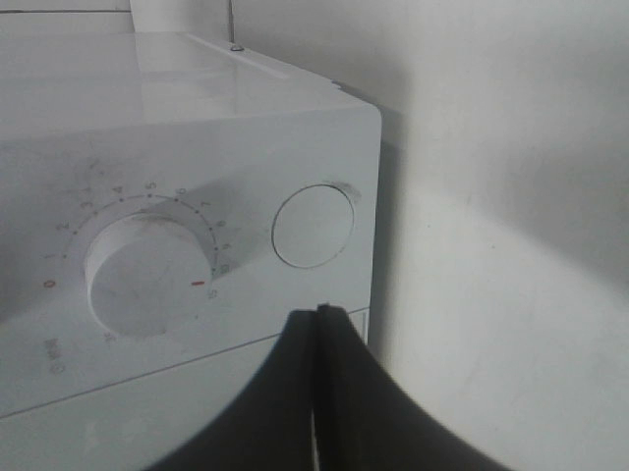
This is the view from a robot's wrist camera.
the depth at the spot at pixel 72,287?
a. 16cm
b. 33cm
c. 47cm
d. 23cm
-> a.
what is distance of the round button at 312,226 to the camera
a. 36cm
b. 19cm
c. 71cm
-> b.
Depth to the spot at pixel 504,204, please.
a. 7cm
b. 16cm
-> b.
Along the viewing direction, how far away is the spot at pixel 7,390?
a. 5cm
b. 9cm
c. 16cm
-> c.
